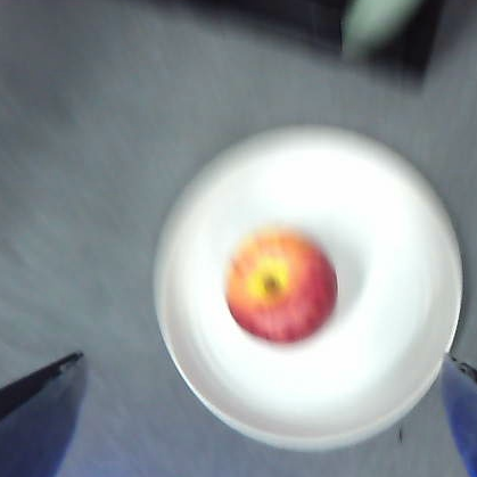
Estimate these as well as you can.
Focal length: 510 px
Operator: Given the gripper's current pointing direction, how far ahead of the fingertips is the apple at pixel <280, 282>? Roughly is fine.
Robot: 169 millimetres
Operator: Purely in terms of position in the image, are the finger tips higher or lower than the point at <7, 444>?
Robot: higher
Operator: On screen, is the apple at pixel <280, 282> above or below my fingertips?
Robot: above
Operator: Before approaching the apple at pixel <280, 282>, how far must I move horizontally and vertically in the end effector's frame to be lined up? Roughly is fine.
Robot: right 3 millimetres / down 47 millimetres
